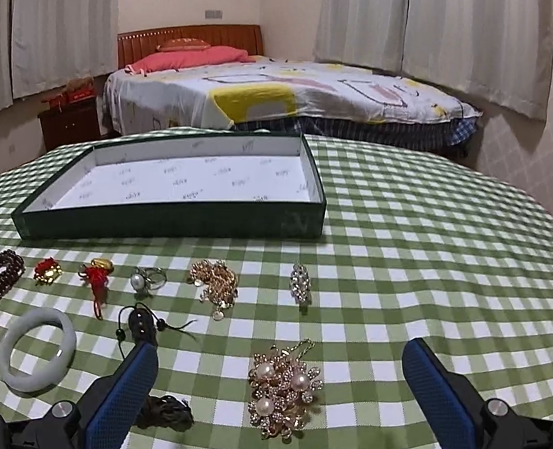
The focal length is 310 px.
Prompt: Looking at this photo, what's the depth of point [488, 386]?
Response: I'd estimate 135mm.

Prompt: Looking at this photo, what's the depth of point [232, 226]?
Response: I'd estimate 255mm.

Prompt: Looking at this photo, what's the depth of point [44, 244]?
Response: I'd estimate 252mm.

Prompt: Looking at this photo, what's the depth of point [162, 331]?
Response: I'd estimate 175mm.

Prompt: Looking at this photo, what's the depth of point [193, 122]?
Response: I'd estimate 663mm.

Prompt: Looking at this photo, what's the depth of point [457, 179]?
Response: I'd estimate 424mm.

